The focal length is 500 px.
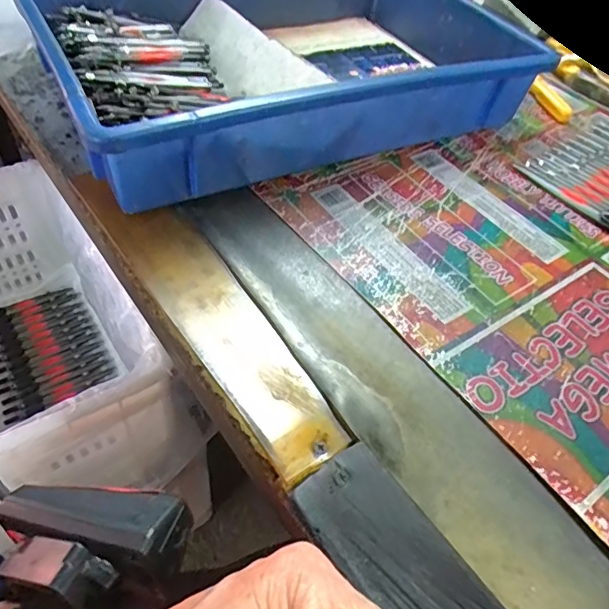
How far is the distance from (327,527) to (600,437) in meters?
0.17

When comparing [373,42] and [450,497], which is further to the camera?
[373,42]

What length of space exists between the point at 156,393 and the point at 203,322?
0.15 m

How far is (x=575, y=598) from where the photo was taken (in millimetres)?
236

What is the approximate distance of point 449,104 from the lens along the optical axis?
43.9 cm

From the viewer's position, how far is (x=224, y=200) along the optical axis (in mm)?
381

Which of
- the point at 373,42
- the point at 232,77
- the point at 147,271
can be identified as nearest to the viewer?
the point at 147,271

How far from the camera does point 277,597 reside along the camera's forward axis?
14.8cm

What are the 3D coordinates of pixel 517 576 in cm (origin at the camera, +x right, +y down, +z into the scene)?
(10.0, 12.8, 23.9)

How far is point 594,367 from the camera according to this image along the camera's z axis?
32.3cm

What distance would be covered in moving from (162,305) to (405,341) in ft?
0.51

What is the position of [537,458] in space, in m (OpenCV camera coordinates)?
(0.127, 0.084, 0.276)

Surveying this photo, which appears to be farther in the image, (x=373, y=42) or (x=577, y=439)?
(x=373, y=42)

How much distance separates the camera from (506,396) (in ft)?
0.98

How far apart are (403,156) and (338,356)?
23.3 centimetres

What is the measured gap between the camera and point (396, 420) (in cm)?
27.8

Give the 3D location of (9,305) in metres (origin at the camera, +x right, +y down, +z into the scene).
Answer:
(-0.399, 0.001, 0.661)

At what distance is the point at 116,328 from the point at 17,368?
23.0cm

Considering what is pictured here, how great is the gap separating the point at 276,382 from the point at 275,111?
18.9cm

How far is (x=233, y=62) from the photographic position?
18.64 inches

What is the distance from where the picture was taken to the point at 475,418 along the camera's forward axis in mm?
289

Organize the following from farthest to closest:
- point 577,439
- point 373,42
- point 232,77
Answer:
point 373,42
point 232,77
point 577,439

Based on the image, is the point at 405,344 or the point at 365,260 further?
the point at 365,260
